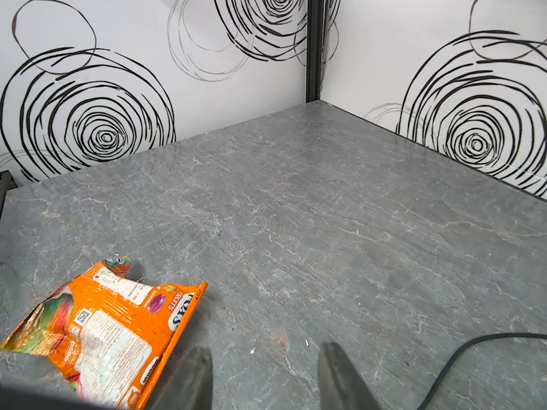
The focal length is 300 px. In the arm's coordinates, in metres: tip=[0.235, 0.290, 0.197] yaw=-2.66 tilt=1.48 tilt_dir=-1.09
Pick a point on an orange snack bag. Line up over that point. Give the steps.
Orange snack bag: pixel (109, 325)
Going straight down, the gripper lands: below the image
Error right in the image ≈ -0.137 m
Error up in the image ≈ 0.112 m
Image right, in the arm's axes = (cos(yaw), sin(yaw)) = (cos(-2.66), sin(-2.66)) = (-0.886, -0.463)
Image up, in the arm's axes = (-sin(yaw), cos(yaw)) = (0.463, -0.886)
Move = error right × image right + error up × image up = -0.137 × (-0.886, -0.463) + 0.112 × (0.463, -0.886) = (0.173, -0.036) m
Goal = tip + move = (0.235, 0.290) + (0.173, -0.036) = (0.408, 0.254) m
Distance to move = √(0.173² + (-0.036)²) = 0.177 m
Lined up already (within 0.02 m)? 0.177 ≥ 0.02, so no
